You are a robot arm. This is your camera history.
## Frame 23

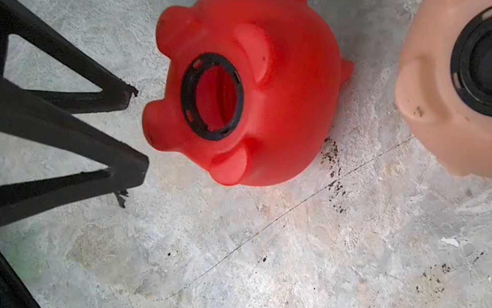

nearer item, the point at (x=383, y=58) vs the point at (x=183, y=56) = The point at (x=183, y=56).
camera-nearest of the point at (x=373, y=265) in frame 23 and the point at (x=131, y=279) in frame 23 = The point at (x=373, y=265) in frame 23.
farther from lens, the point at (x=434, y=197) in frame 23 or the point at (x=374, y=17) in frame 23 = The point at (x=374, y=17) in frame 23.
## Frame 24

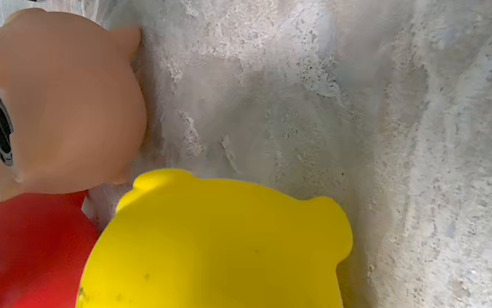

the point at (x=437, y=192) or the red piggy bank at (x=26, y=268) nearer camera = The point at (x=437, y=192).
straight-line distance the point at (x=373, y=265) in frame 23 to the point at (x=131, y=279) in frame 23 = 0.22 m.
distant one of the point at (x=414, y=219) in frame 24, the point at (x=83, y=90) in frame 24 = The point at (x=83, y=90) in frame 24.
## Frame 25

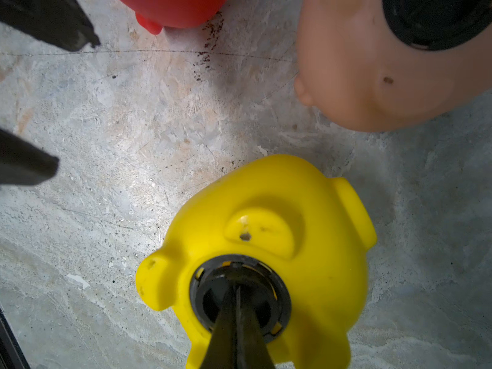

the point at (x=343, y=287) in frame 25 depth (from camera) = 0.09 m.
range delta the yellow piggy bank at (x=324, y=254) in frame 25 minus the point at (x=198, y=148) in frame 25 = -0.09 m.
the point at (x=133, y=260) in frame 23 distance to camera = 0.34 m.
